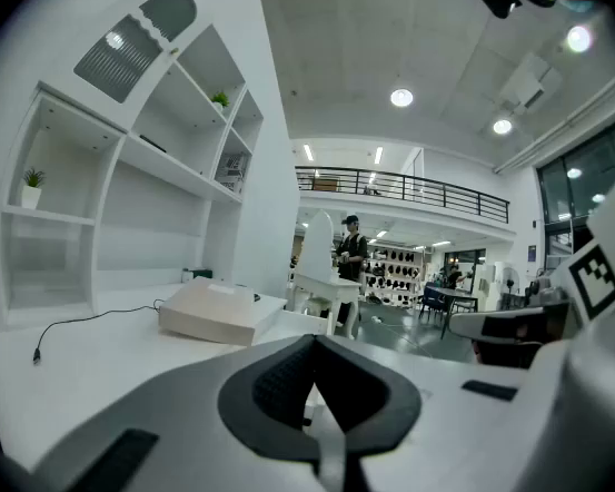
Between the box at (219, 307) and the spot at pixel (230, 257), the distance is 1.9 feet.
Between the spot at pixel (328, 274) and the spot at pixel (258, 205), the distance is 3.5 feet.
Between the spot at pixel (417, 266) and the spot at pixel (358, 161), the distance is 12.5 feet.
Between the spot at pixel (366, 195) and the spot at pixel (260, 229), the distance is 12.1 feet.
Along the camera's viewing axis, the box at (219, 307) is 1.4 feet out.
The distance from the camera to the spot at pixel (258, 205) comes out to 3.9 feet.
